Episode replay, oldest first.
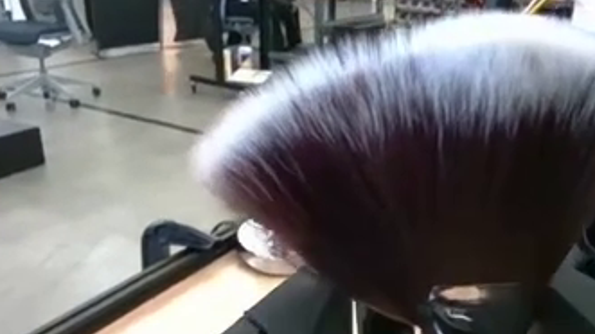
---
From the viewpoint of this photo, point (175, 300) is 0.56 m away.
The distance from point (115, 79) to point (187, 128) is 1.41 m.
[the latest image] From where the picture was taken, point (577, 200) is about 0.07 m away.
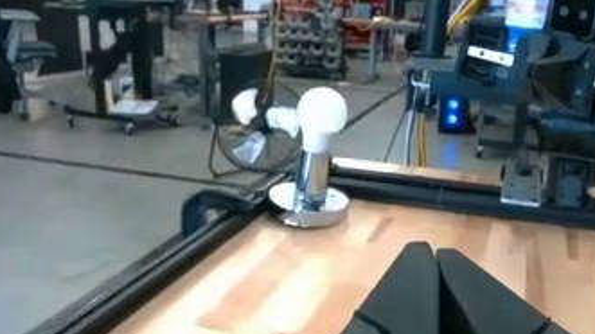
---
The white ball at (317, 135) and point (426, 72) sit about 0.49 m from each other.
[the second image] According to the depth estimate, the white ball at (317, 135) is 0.67 m from the camera.
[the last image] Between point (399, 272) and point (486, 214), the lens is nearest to point (399, 272).
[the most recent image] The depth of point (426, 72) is 1.08 m.
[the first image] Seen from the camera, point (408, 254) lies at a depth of 0.08 m.
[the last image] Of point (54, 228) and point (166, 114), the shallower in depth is point (54, 228).
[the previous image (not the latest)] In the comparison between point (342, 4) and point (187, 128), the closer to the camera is point (187, 128).
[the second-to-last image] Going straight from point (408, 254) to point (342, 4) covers 4.54 m.
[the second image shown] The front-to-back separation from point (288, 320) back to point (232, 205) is 0.19 m.
